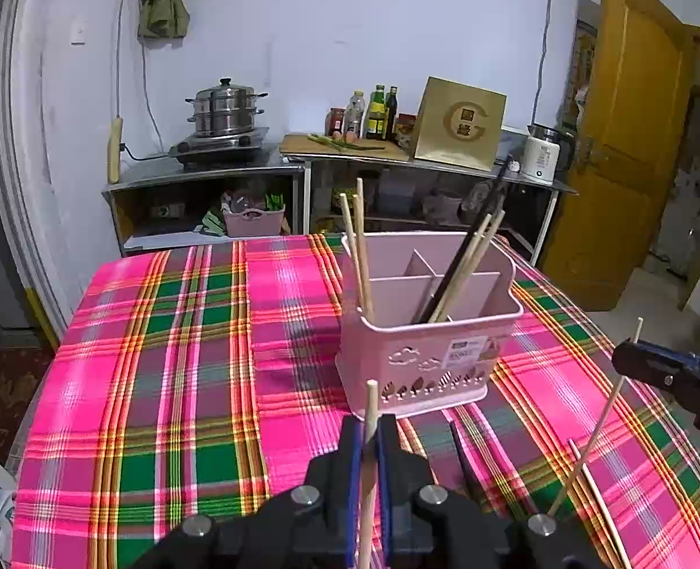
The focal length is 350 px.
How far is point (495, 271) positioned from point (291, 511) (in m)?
0.298

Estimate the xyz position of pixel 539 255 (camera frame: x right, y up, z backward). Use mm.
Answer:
(907, 166, -1526)

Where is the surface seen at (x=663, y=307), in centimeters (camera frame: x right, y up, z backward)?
(256.3, -7.0, -202.6)

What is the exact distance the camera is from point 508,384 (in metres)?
0.347

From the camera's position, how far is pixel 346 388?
1.068ft

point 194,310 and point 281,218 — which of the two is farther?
point 281,218

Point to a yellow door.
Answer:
(629, 142)

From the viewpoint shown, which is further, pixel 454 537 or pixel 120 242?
pixel 120 242

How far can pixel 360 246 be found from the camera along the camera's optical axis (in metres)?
0.234

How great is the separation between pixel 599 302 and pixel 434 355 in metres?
2.091

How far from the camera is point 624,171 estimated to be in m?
1.298

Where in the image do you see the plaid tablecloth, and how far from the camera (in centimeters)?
(172,371), 33.2 centimeters

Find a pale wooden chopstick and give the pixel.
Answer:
(364, 560)

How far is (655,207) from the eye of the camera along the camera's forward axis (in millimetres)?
1456

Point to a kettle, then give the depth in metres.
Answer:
[543,151], 1.160 metres

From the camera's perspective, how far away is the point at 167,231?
1234mm

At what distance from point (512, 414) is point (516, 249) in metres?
1.442

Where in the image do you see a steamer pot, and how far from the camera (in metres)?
[226,108], 1.100 metres

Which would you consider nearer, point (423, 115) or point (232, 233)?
point (423, 115)

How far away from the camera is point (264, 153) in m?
1.216

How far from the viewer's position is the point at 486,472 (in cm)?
25.7

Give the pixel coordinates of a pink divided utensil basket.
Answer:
(418, 365)

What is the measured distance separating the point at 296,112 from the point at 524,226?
117.2 centimetres
